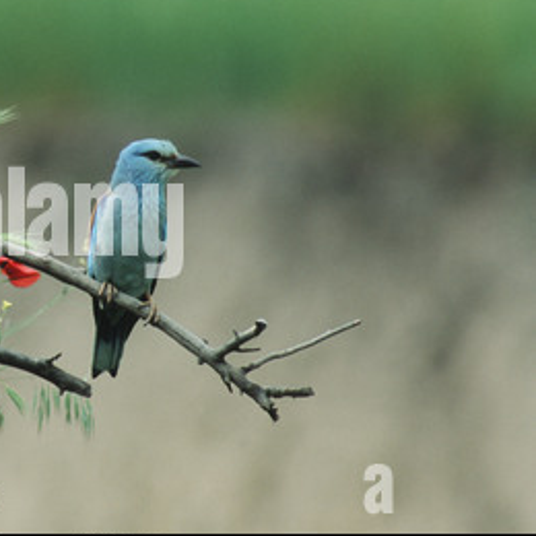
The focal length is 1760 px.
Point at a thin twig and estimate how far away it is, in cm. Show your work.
Pixel: (299, 347)
Edge pixels: (242, 370), (359, 320)
Size in the image = √((359 - 242)² + (370 - 320)²) = 127 px
True size ≈ 13.2 cm
Distance from the camera = focal length × true size / size in the image = 1760 × 13.2 / 127 = 182.9 cm
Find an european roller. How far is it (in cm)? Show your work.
Pixel: (128, 242)
Edge pixels: (99, 374), (153, 139)
Size in the image = √((153 - 99)² + (374 - 139)²) = 241 px
True size ≈ 32.8 cm
Distance from the camera = focal length × true size / size in the image = 1760 × 32.8 / 241 = 239.5 cm
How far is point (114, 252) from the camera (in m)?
2.35
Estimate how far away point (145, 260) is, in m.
2.39
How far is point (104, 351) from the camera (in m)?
2.40
